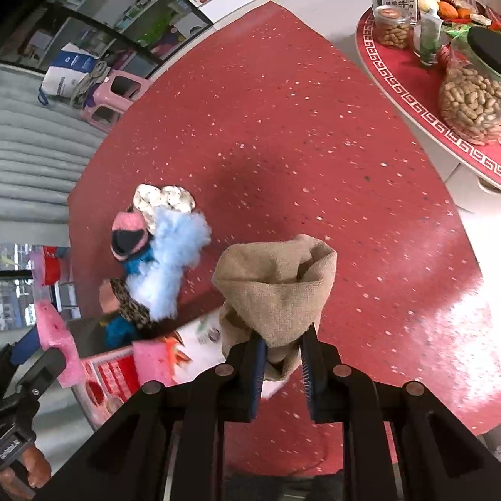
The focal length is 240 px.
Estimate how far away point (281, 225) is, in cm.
24.1
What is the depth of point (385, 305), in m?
0.204
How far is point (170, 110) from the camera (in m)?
0.312
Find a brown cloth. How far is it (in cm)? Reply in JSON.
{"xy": [275, 288], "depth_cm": 10.3}
